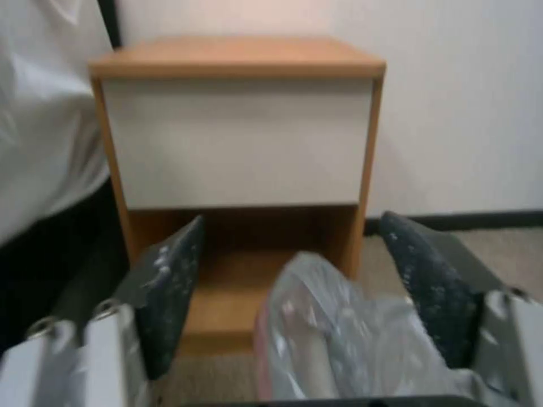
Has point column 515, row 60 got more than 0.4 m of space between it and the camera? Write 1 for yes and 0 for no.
1
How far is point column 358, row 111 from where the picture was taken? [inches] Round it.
About 15 in
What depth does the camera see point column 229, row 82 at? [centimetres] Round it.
About 36 cm
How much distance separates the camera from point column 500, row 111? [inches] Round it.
About 30 in
